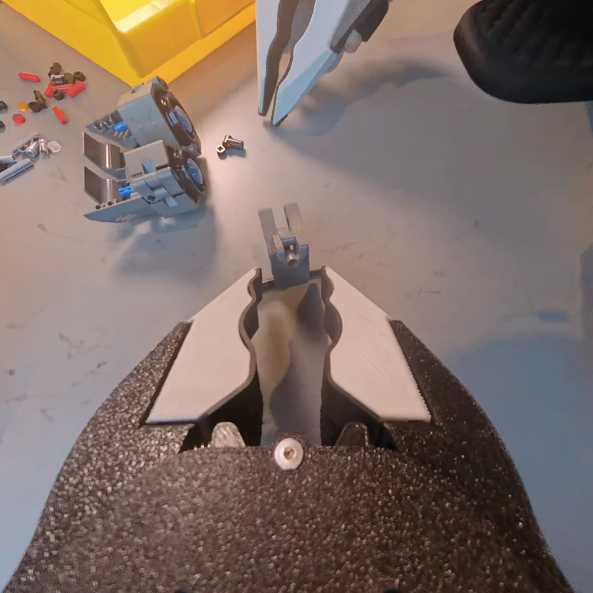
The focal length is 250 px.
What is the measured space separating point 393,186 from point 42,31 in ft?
1.170

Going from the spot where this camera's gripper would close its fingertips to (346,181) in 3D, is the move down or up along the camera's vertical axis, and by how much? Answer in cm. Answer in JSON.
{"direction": "up", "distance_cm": 7.7}

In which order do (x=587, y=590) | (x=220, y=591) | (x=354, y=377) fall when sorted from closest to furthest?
1. (x=220, y=591)
2. (x=354, y=377)
3. (x=587, y=590)

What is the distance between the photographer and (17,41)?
0.229 m

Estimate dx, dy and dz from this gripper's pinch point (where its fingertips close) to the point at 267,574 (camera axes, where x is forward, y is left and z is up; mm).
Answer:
(-115, 4, -57)

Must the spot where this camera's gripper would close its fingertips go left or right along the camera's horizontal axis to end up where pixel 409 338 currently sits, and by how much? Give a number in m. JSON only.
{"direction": "right", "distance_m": 0.040}

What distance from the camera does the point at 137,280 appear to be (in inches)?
6.59

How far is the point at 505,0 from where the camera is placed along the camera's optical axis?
0.788 feet

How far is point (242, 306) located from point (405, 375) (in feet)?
0.212

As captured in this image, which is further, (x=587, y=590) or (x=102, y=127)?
(x=102, y=127)

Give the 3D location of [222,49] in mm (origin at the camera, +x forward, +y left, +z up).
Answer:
(238, 71, 236)

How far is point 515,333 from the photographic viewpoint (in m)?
0.166

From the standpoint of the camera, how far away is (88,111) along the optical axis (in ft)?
0.683

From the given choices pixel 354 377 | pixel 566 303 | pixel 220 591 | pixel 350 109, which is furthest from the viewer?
pixel 350 109

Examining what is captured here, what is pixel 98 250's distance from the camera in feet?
0.566

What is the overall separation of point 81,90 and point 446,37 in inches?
13.85

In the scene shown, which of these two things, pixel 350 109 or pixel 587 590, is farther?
pixel 350 109

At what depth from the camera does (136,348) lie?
0.507 feet

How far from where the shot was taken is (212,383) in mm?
71

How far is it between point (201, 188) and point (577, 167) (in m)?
0.306

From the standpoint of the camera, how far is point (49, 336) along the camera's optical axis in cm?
15.4

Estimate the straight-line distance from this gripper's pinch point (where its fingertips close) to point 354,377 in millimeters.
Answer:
90

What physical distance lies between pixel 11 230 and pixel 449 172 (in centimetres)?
33.1

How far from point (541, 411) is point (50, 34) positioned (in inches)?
19.70

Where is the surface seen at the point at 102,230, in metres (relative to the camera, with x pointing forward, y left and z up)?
(0.177, 0.138, 0.047)

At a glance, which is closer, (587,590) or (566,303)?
(587,590)

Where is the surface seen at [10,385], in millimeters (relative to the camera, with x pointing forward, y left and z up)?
(145, 167, -52)
